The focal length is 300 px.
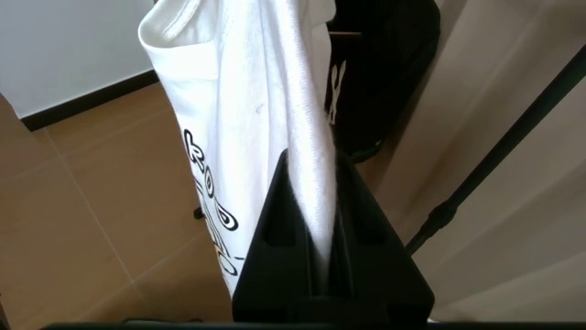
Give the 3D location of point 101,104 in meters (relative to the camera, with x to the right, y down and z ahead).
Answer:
(-1.059, -0.346, 1.607)

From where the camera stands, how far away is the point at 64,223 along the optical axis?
1.213 metres

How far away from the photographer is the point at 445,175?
0.719m

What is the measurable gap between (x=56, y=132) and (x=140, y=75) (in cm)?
51.4

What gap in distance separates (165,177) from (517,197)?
1324 mm

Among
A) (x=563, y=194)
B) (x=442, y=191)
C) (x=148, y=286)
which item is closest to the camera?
(x=563, y=194)

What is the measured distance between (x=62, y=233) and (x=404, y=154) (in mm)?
1340

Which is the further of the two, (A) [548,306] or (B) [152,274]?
(B) [152,274]

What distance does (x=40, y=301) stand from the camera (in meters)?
1.032

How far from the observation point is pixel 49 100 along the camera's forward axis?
145.0 cm

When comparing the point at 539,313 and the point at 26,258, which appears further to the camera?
the point at 26,258

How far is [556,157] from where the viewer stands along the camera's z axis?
51.1 centimetres

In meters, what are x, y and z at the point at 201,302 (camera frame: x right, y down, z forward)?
(-0.337, 0.508, 1.088)

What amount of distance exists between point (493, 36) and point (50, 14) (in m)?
1.607

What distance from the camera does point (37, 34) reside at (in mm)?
1246

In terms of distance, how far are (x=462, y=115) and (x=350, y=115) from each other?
0.233m

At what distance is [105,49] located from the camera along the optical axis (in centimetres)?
142.5

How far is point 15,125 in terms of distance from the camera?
58.79 inches

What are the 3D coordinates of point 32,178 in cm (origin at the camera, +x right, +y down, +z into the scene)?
(-118.9, 5.4, 131.9)

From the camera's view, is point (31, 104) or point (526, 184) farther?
point (31, 104)

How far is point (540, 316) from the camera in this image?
0.690 meters

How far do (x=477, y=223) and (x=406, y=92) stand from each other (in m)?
0.375

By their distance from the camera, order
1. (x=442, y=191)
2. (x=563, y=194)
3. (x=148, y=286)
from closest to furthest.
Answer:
1. (x=563, y=194)
2. (x=442, y=191)
3. (x=148, y=286)
